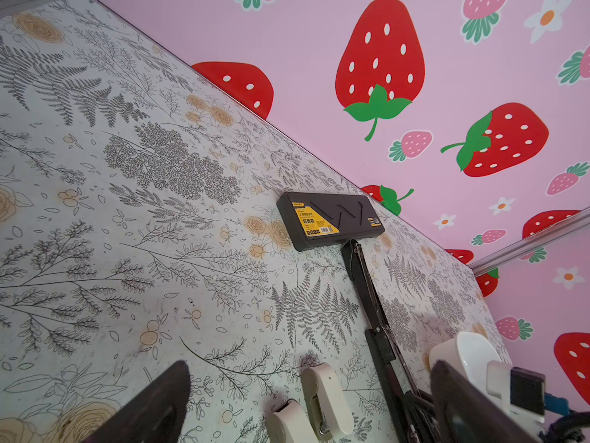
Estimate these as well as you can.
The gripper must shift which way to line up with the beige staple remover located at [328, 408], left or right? right
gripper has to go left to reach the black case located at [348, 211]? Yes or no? no
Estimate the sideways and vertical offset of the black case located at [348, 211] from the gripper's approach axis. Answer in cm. right 7.4 cm, down 9.2 cm
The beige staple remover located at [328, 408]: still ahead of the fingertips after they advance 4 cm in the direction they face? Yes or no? yes
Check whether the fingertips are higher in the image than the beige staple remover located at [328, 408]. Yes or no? yes
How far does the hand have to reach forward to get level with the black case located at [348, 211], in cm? approx. 37.8 cm
